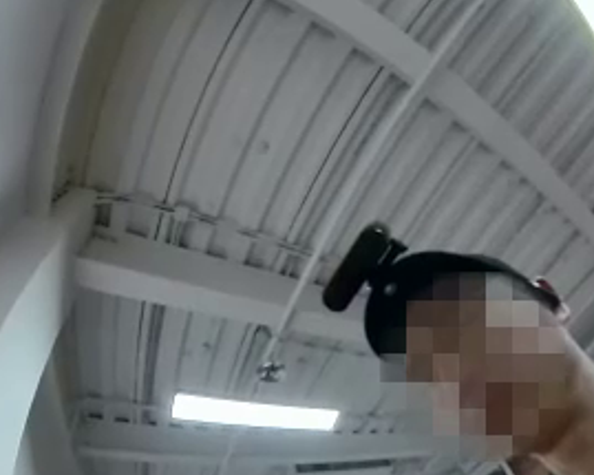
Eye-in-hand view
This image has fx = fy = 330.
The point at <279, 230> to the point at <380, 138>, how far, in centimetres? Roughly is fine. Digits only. 81
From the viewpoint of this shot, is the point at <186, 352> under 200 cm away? No.
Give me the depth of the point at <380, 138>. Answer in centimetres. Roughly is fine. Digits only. 158
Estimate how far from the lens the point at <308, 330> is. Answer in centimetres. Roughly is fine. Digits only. 212
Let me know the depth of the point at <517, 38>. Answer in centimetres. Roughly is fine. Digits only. 158
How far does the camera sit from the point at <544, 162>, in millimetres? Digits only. 1697
